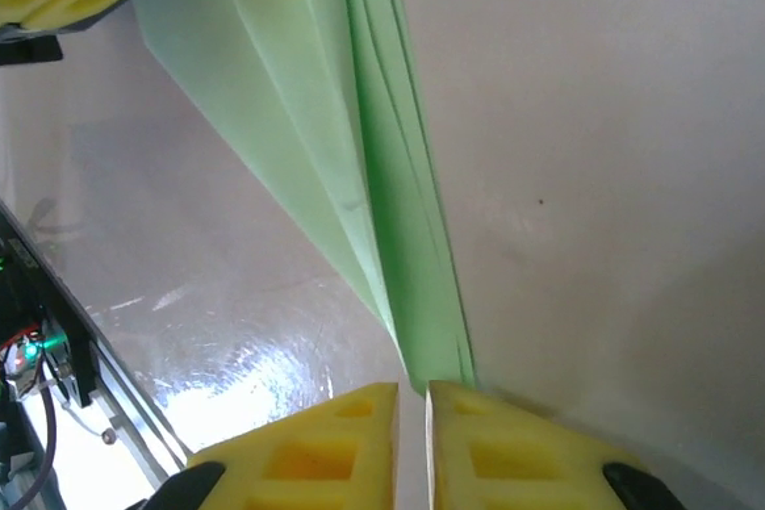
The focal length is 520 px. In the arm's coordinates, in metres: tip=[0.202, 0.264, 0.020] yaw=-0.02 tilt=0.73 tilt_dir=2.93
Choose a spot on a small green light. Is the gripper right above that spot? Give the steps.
Small green light: at (29, 348)
Where the gripper would land: (442, 384)
Error right in the picture ≈ -0.353 m
Error up in the picture ≈ -0.141 m (measured parallel to the ground, though from here the point appears above the landing spot)
Picture right, in the arm's axes = (cos(yaw), sin(yaw)) = (cos(-0.02), sin(-0.02)) = (1.000, -0.020)
Picture up, in the arm's axes = (-sin(yaw), cos(yaw)) = (0.020, 1.000)
Move = error right * picture right + error up * picture up = -0.353 * (1.000, -0.020) + (-0.141) * (0.020, 1.000) = (-0.356, -0.134) m
New position = tip + move = (0.202, 0.264) + (-0.356, -0.134) = (-0.154, 0.130) m
Distance to move = sqrt((-0.356)^2 + (-0.134)^2) = 0.380 m
Lined up (within 0.02 m)? 0.380 >= 0.02, so no
